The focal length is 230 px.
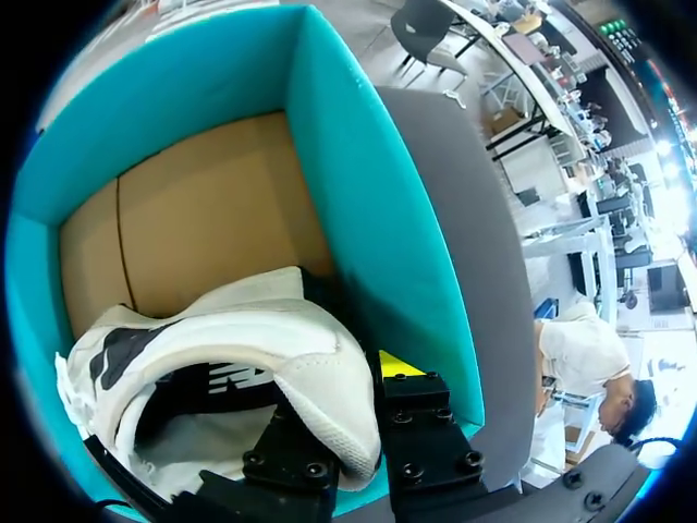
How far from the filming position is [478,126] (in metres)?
1.513

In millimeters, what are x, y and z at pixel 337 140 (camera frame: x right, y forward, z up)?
(-16, 120, 76)

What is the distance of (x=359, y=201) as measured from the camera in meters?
0.126

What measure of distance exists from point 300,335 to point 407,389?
44 mm

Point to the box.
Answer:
[359, 196]

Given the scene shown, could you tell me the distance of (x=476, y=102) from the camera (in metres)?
1.573

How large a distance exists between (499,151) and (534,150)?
332 mm

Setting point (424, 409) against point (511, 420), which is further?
point (511, 420)

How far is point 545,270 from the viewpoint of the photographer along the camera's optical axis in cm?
171.2

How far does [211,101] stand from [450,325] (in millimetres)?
251

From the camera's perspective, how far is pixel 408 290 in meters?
0.113

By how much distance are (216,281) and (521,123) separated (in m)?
2.085

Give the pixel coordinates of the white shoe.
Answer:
(218, 338)

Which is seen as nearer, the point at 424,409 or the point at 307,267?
the point at 424,409

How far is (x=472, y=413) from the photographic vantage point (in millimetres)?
94

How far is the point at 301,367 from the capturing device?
2.57 inches

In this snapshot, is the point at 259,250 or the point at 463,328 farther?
the point at 259,250

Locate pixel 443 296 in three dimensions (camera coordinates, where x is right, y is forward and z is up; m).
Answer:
(0.033, 0.091, -0.012)

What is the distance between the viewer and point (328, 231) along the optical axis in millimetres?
193
